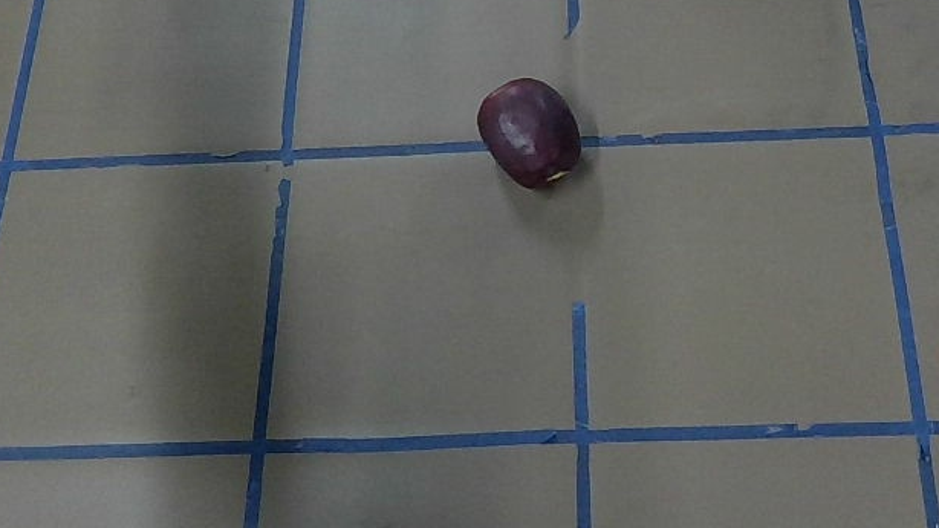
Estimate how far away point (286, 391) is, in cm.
81.0
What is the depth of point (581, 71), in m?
0.911
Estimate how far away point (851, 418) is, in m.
0.780
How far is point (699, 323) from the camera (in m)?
0.816
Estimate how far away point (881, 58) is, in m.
0.902
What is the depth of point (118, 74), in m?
0.939
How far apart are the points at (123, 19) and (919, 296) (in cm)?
71.9
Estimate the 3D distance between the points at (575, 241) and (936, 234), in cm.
28.2
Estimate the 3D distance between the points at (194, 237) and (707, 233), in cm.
41.3
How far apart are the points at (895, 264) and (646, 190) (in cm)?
20.2
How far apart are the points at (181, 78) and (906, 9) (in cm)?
63.2
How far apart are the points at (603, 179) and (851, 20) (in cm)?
25.8
